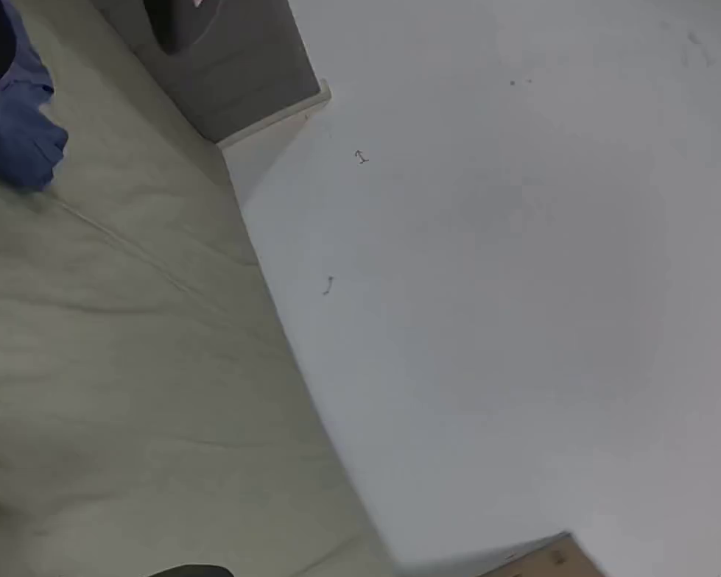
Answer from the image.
- how far apart the surface at x=528, y=541 and the surface at x=470, y=189
A. 582 mm
B. 3381 mm
C. 1047 mm
D. 1881 mm
- C.
- how far apart the surface at x=438, y=476 and the surface at x=547, y=75
A. 898 mm
B. 1366 mm
C. 590 mm
D. 387 mm
- B.
- how far apart the surface at x=515, y=508 and the surface at x=660, y=411
A. 532 mm
B. 845 mm
- A.
- what depth is the surface at x=547, y=75 at
A. 338 mm
B. 655 mm
C. 1269 mm
D. 2458 mm
- C.
- In this picture, how far from the camera is the surface at x=528, y=541?
A. 586 mm
B. 361 mm
C. 1539 mm
D. 950 mm
- D.
- What is the depth value of the surface at x=515, y=508?
A. 452 mm
B. 979 mm
C. 209 mm
- B.
- If I'm looking through this camera, how far away is the surface at x=470, y=189?
A. 1201 mm
B. 804 mm
- A.
- How far is the surface at x=438, y=476 from where the picture was taken?
A. 1035 mm
B. 1662 mm
- A.
